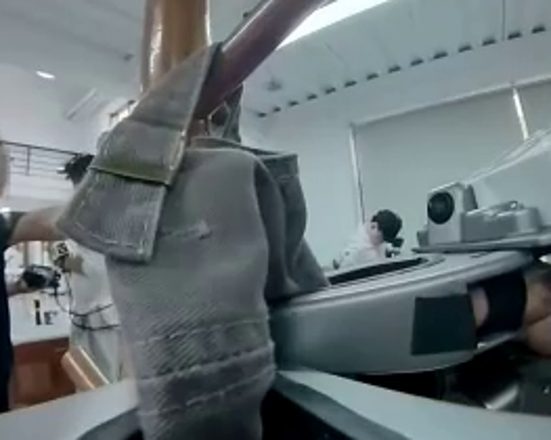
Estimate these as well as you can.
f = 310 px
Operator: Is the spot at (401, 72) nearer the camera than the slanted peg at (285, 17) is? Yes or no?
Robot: No.
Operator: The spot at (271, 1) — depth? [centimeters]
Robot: 10.5
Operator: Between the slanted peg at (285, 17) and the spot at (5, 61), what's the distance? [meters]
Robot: 2.772
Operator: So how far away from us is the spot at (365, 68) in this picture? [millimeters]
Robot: 3100
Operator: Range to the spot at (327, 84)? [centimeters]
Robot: 345.5
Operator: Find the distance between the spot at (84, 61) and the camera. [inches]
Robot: 84.8
